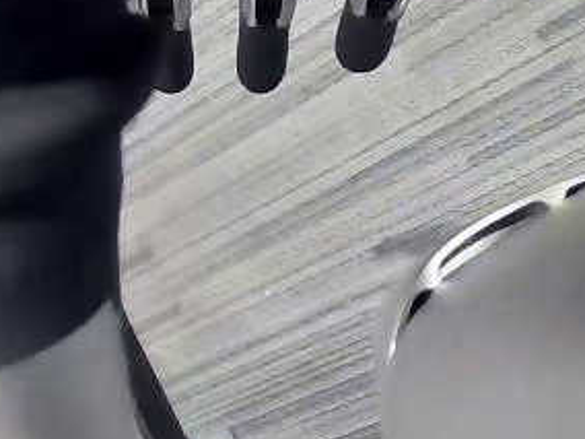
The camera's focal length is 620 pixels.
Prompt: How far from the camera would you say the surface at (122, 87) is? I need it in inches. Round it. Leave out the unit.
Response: 2

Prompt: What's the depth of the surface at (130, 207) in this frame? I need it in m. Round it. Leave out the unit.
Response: 0.70

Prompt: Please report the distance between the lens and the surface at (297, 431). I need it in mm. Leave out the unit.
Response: 652

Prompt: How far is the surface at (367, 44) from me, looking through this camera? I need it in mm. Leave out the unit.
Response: 183

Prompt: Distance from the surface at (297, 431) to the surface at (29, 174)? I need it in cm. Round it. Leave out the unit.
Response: 64

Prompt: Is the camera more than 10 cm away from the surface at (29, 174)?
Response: nope

